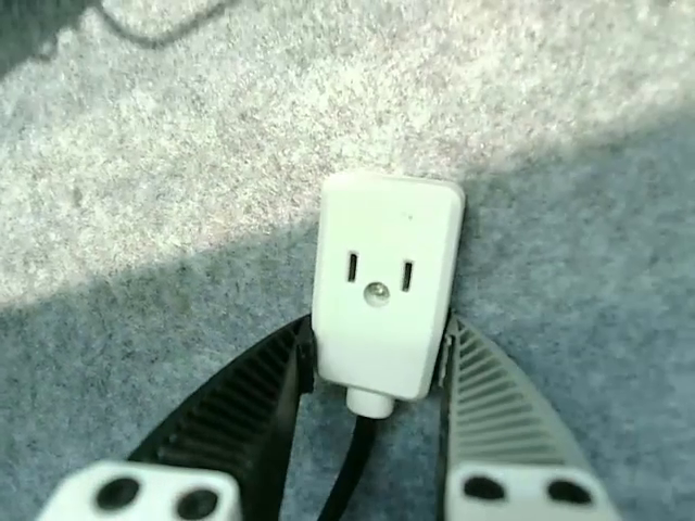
The vector from point 477,426 to the white outlet socket at 386,282 has a length of 38 mm.
From the viewpoint of this photo, point 386,62 is 123 mm away.
Looking through the camera, the white outlet socket at 386,282 is about 115 mm away.
In this photo, of point 190,377 and point 477,426, the more distant one is point 190,377.
Of the two, point 146,300 and point 680,129, the farther is point 146,300.
